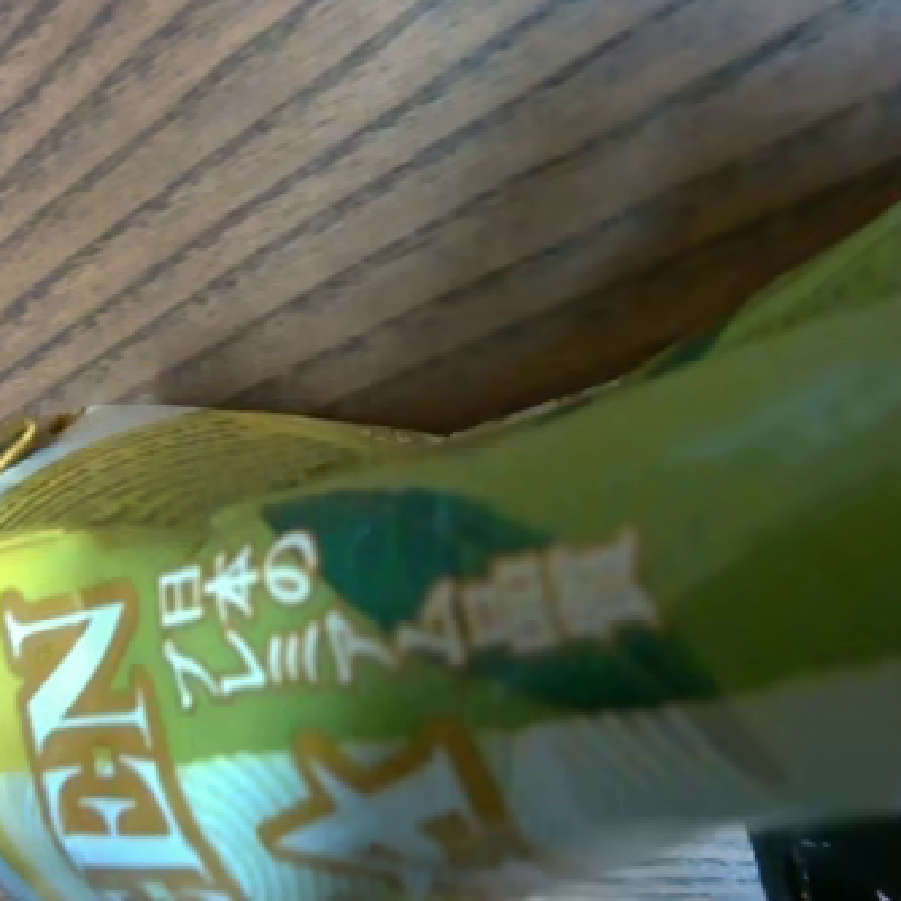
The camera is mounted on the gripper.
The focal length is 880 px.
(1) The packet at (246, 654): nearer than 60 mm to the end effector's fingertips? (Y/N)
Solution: Y
